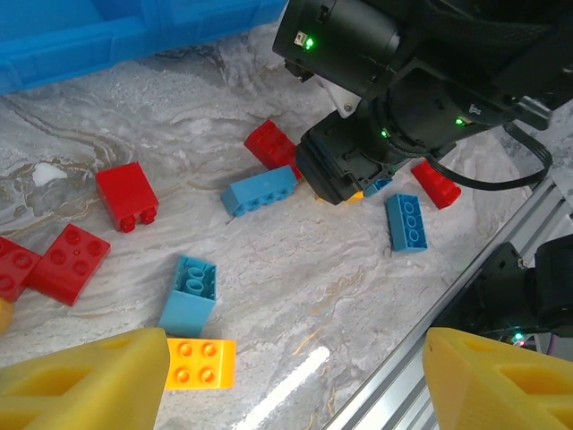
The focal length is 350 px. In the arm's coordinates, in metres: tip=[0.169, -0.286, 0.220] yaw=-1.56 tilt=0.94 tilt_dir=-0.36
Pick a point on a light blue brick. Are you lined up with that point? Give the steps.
Light blue brick: at (190, 294)
Where the gripper would land if lowered straight down: (184, 357)
Gap right in the picture ≈ -0.001 m
Gap up in the picture ≈ 0.042 m
Picture right, in the arm's axes = (cos(yaw), sin(yaw)) = (cos(-1.56), sin(-1.56)) = (0.011, -1.000)
Picture up, in the arm's axes = (-sin(yaw), cos(yaw)) = (1.000, 0.011)
Move = gap right * picture right + gap up * picture up = -0.001 * (0.011, -1.000) + 0.042 * (1.000, 0.011) = (0.042, 0.001) m
New position = tip + move = (0.169, -0.286) + (0.042, 0.001) = (0.211, -0.285) m
Length of the move = sqrt(0.042^2 + 0.001^2) = 0.042 m
Lined up (within 0.02 m)? 0.042 >= 0.02, so no
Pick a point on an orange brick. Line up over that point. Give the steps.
Orange brick: at (200, 364)
Where the gripper would land if lowered straight down: (184, 357)
Gap right in the picture ≈ 0.011 m
Gap up in the picture ≈ -0.004 m
Picture right, in the arm's axes = (cos(yaw), sin(yaw)) = (cos(-1.56), sin(-1.56)) = (0.011, -1.000)
Picture up, in the arm's axes = (-sin(yaw), cos(yaw)) = (1.000, 0.011)
Move = gap right * picture right + gap up * picture up = 0.011 * (0.011, -1.000) + (-0.004) * (1.000, 0.011) = (-0.004, -0.011) m
New position = tip + move = (0.169, -0.286) + (-0.004, -0.011) = (0.165, -0.297) m
Length of the move = sqrt((-0.004)^2 + (-0.011)^2) = 0.012 m
Lined up to begin with (within 0.02 m)? 0.012 < 0.02, so yes
